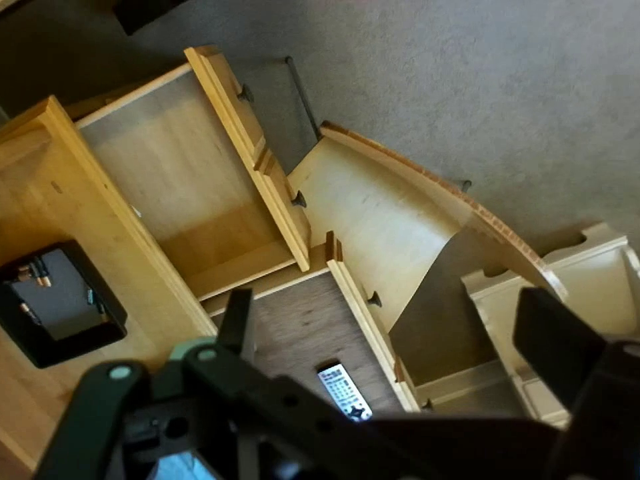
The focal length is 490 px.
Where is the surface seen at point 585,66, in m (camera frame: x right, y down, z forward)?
(0.686, -0.450, 1.307)

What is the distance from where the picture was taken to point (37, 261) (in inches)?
27.61

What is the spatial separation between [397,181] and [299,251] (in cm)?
33.2

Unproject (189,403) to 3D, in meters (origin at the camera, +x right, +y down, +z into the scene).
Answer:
(-0.030, 0.037, 0.109)

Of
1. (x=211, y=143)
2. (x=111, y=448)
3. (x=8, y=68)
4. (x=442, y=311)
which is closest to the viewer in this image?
(x=111, y=448)

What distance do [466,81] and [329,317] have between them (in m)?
0.802

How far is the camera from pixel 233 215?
851 mm

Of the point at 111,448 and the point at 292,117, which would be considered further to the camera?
the point at 292,117

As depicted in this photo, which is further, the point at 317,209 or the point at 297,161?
the point at 297,161

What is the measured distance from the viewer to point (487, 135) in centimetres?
138.8

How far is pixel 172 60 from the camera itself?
1313 mm

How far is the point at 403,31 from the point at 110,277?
96.8cm

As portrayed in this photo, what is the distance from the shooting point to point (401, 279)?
3.621ft

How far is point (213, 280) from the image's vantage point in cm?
83.1

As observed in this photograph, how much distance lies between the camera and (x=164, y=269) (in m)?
0.724

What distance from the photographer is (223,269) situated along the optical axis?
2.819 ft

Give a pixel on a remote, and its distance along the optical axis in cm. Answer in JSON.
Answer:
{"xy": [345, 390], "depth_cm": 95.5}
